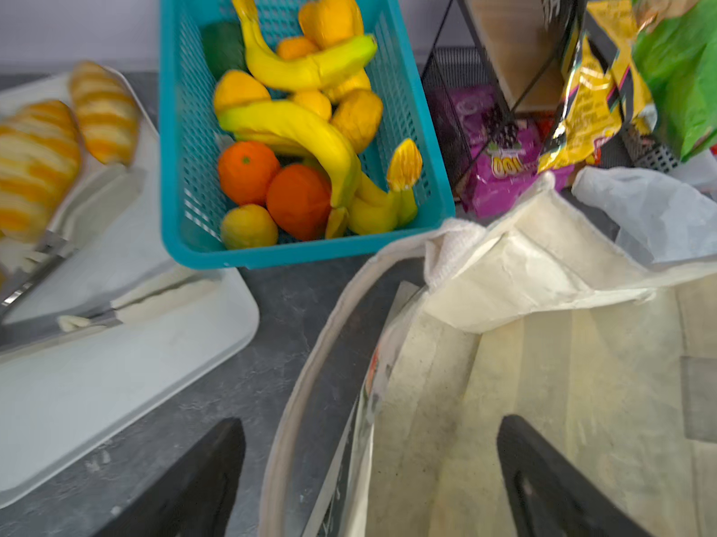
Query: the point at [673, 186] further than 24 cm from cam
Result: yep
Query: What's farther from the viewpoint: the point at [680, 416] or the point at [105, 261]?
Result: The point at [105, 261] is further.
Query: Where along the depth axis is the point at [356, 201], counting from the camera?
Result: About 34.7 cm from the camera.
